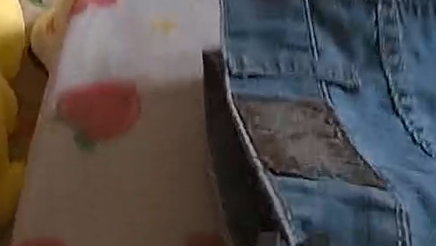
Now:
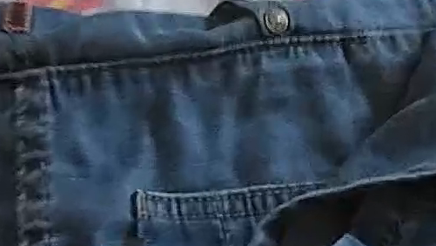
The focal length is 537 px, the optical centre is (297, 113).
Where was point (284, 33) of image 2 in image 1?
out of view
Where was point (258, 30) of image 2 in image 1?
out of view
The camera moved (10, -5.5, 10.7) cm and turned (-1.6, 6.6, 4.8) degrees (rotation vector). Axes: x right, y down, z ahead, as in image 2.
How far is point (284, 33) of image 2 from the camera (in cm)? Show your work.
Match in image 1: out of view, so can't triangulate
Depth by eye: about 20.1 cm
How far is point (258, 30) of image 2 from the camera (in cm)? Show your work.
Match in image 1: out of view, so can't triangulate
Depth by eye: about 19.7 cm
